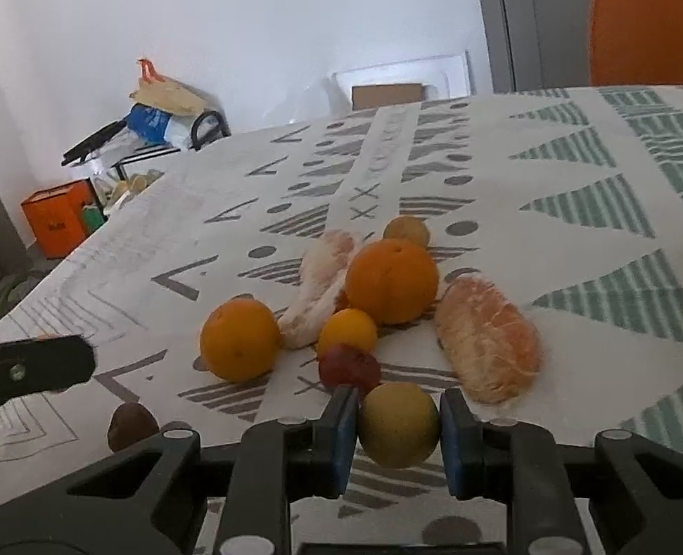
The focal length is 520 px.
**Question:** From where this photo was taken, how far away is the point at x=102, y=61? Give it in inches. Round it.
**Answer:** 76 inches

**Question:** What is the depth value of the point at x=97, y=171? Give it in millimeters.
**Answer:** 2003 millimeters

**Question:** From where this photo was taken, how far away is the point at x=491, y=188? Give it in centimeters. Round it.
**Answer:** 33 centimeters

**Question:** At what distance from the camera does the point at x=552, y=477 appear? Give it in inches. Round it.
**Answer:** 3 inches

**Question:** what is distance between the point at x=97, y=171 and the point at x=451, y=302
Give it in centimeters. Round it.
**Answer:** 212 centimeters

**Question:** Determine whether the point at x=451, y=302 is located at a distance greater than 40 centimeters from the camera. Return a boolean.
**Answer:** false

